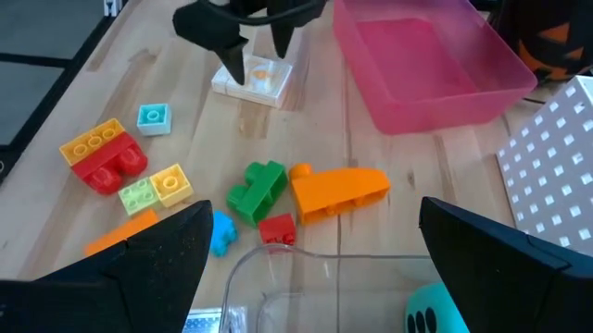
The horizontal direction the green plastic block at pixel (139, 197) must move in the image to reach the pink plastic tray at pixel (441, 75) is right.
the depth move for the orange wedge-shaped plastic block at pixel (332, 192) to reach the pink plastic tray at pixel (441, 75), relative to the camera, is farther
As viewed by the camera, the gripper fingers sit, relative to the small red plastic block at pixel (118, 158), on the right.
The green plastic block at pixel (139, 197), as compared with the orange wedge-shaped plastic block at pixel (332, 192), is found further to the left in the image.
toward the pink plastic tray at pixel (441, 75), the camera-relative depth direction for the green plastic block at pixel (139, 197): farther
